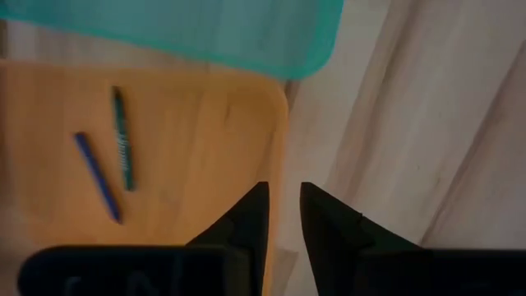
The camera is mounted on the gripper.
how much further does the gripper need to advance to be level with the teal bin at (x=164, y=24)
Use inches. Answer: 4.5
L/R offset to the teal bin at (x=164, y=24) from the tips (inches)? Answer: left by 3.3
What's the left-right separation from the fingertips to the green stick at (x=122, y=151) (inches)? Answer: left by 5.1
Is the gripper's aim off the orange bin at (x=197, y=131) by no more than 1 inch? Answer yes or no. Answer: no
How far are you from the blue stick at (x=98, y=178)? Measure from the fingertips. Use inches. Answer: 7.6
Please report the distance between the lens and the green stick at (x=122, y=151). Use inches. Answer: 8.7
what's the forward distance to the orange bin at (x=197, y=131) from the fingertips along the approach axis
Use inches. Answer: 4.2
Compute the up-down displacement of the teal bin at (x=164, y=24) from the gripper's pointing axis in the gripper's frame. Use inches. Answer: up by 3.0
